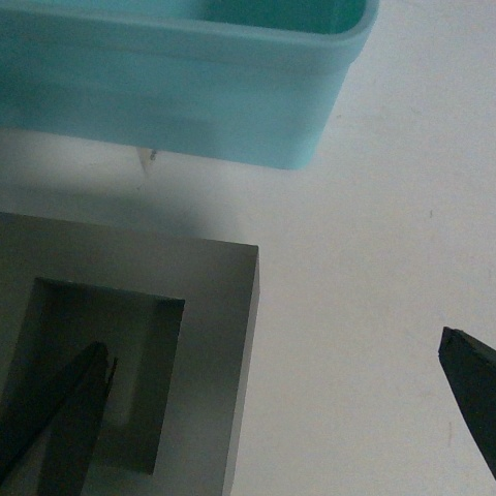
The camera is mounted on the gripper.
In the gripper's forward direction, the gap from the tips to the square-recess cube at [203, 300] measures 1 in.
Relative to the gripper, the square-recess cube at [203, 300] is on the left.
